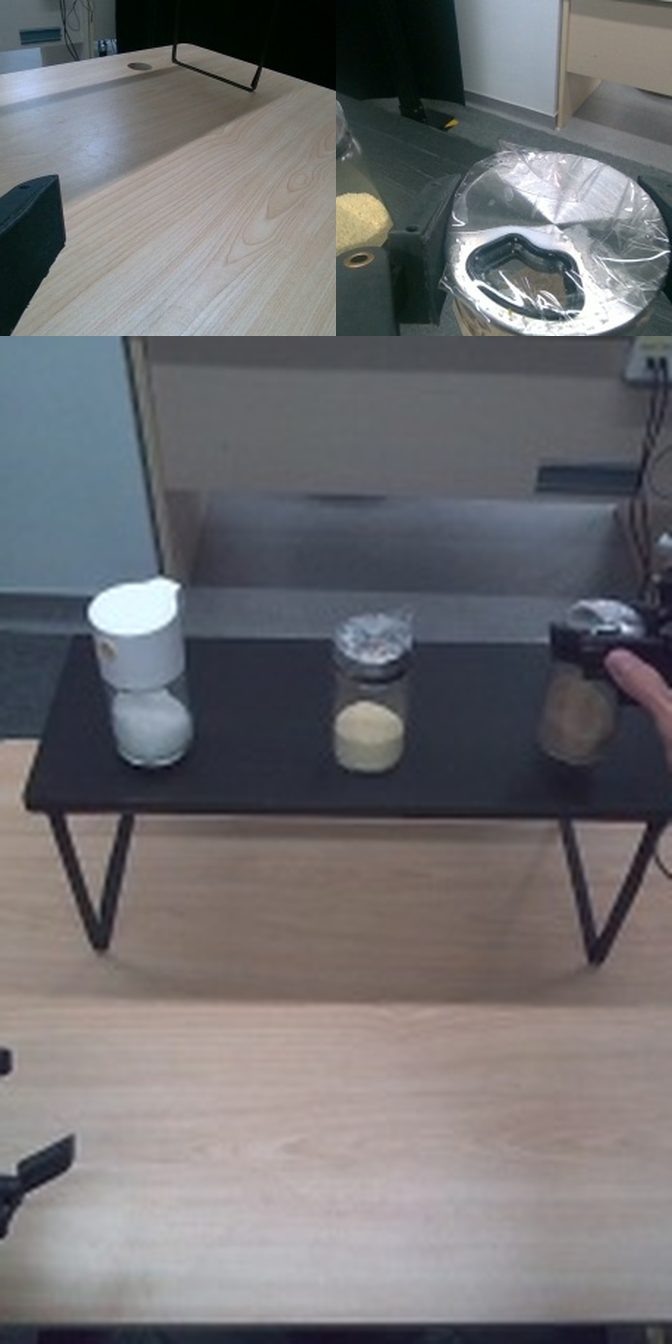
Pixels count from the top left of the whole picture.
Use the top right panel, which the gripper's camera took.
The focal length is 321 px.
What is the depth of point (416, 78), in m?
1.593
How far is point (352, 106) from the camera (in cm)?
39.2
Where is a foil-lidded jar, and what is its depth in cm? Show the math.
Pixel: (555, 242)
Edges: (446, 239), (665, 276)
Apparent span = sqrt((665 - 446)**2 + (276 - 239)**2) = 222 px
Actual span ~ 5.3 cm
Depth = focal length * actual span / apparent span = 321 * 5.3 / 222 = 7.7 cm
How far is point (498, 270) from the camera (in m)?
0.076
